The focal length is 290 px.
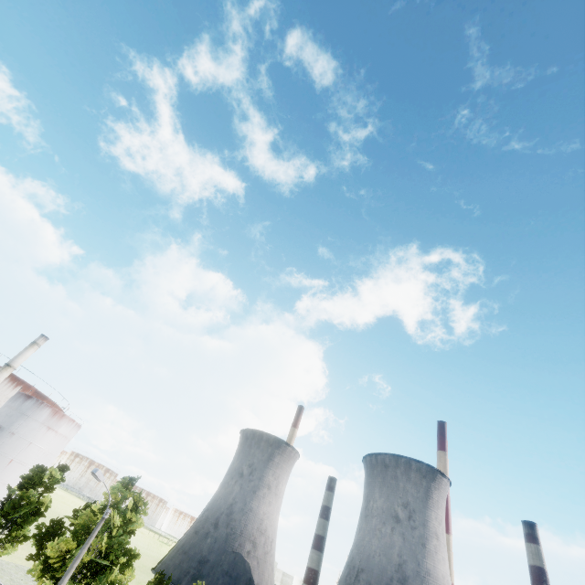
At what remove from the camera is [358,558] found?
70438 millimetres

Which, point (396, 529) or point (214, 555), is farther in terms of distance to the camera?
point (214, 555)

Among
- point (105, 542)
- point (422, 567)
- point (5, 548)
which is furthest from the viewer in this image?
point (422, 567)

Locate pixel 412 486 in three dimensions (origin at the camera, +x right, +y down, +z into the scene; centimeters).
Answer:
(3162, 5109, 7694)

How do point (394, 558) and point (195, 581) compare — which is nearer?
point (394, 558)

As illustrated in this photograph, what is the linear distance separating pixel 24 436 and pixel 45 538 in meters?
37.7

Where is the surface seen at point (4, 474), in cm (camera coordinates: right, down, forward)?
(-4538, 2870, 4603)

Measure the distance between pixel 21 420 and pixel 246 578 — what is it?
69848 millimetres

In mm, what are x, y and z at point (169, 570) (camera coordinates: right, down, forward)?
(-32758, 74162, 77938)

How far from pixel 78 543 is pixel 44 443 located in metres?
44.1

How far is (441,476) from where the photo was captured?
79.9 m

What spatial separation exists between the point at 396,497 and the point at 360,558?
15945 millimetres

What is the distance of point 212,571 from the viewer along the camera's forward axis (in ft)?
251

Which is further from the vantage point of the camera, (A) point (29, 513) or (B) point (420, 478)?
(B) point (420, 478)

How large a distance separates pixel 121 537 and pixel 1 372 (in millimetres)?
45471

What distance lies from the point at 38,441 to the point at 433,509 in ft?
290

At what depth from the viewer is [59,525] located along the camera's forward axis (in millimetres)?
23391

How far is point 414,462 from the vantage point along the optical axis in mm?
79938

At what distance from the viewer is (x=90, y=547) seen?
780 inches

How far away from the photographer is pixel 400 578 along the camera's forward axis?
6359 cm

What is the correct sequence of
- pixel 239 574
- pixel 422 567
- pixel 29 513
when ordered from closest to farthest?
pixel 29 513, pixel 422 567, pixel 239 574

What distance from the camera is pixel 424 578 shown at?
6400cm

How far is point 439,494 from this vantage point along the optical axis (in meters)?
77.8
